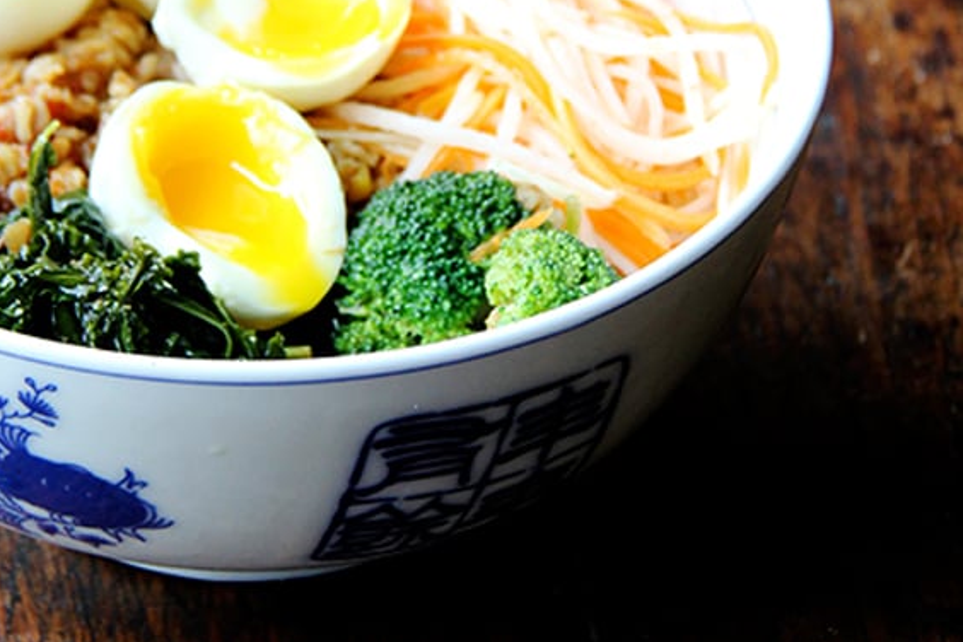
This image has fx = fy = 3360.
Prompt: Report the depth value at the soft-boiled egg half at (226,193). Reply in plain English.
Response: The soft-boiled egg half at (226,193) sits about 0.565 metres away.

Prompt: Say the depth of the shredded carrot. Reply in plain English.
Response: Depth: 0.589 metres.

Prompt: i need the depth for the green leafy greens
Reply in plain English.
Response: 0.529 metres.

